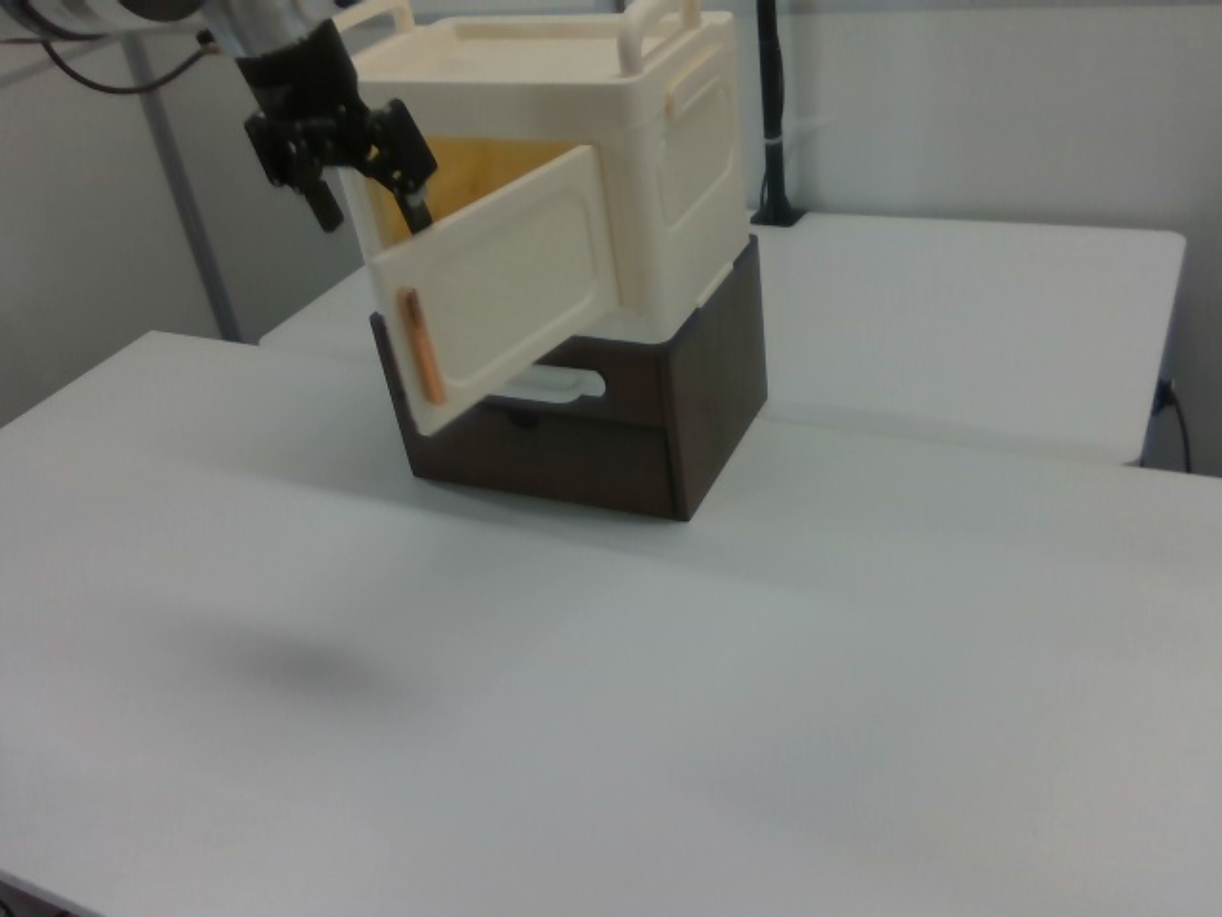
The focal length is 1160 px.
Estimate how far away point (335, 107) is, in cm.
83.1
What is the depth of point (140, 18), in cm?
68.8
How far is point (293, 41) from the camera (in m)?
0.799
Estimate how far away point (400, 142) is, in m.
0.840
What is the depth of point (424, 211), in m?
0.898
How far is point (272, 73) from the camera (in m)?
0.803
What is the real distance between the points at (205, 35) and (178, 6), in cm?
11.3
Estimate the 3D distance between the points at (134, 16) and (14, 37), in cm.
10.5
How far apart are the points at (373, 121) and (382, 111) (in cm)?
1.0
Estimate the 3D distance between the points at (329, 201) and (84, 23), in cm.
26.0
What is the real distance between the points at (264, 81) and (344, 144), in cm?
7.2
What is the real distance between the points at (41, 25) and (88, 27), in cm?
3.4
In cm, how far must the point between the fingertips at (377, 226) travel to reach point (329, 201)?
4.8
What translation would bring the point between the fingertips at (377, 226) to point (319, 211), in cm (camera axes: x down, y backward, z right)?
-1.3, -0.2, -4.7
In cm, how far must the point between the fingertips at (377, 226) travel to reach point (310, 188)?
6.0
